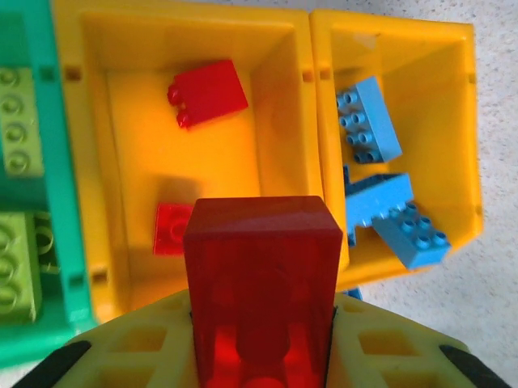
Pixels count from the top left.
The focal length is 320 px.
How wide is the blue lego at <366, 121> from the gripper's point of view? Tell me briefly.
Close to 3.3 centimetres.
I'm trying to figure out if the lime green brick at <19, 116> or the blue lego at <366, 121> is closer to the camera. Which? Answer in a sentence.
The lime green brick is closest.
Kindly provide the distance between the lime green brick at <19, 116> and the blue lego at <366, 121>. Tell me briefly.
Looks like 22.7 centimetres.
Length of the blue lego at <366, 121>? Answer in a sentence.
I'd say 6.0 centimetres.
